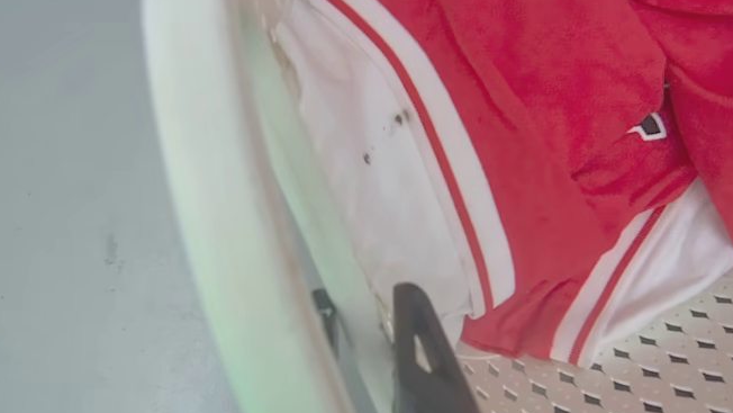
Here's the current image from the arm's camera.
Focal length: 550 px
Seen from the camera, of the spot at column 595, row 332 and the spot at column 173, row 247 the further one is the spot at column 173, row 247.
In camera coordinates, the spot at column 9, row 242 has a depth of 375 mm.
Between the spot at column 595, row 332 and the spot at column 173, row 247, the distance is 274 mm.
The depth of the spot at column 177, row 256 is 376 mm.
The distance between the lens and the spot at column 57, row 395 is 374 mm.
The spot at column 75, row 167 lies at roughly 377 mm from the camera.
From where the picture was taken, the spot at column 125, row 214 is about 372 mm away.
